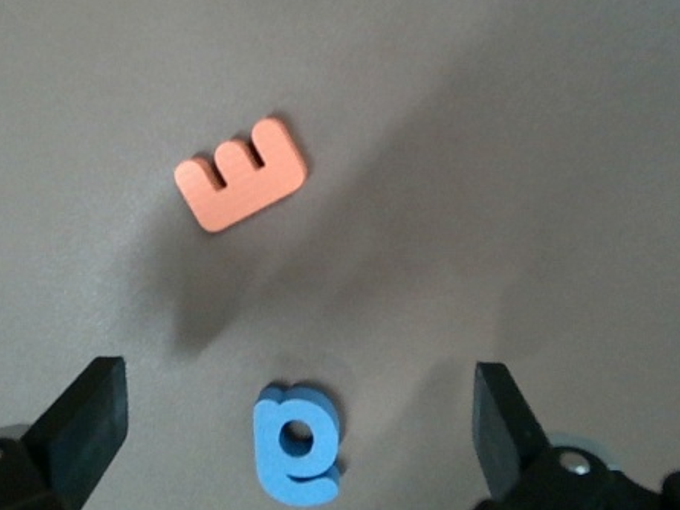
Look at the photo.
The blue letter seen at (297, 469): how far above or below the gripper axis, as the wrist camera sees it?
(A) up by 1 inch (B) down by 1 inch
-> (B) down by 1 inch
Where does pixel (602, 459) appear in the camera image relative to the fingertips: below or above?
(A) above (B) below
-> (B) below
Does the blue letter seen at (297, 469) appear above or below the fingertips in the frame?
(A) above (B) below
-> (B) below
